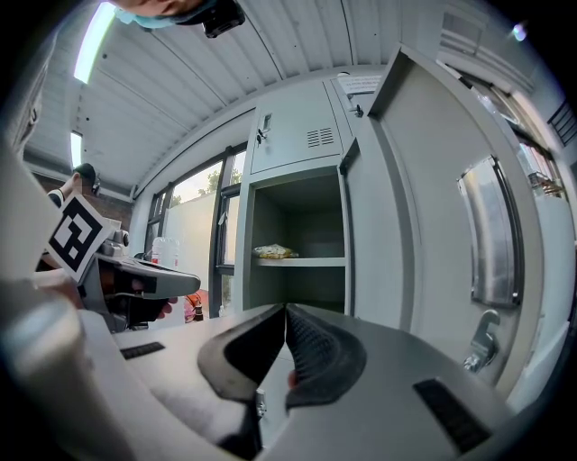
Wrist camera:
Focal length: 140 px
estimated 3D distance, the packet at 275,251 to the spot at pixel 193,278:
21.3 centimeters
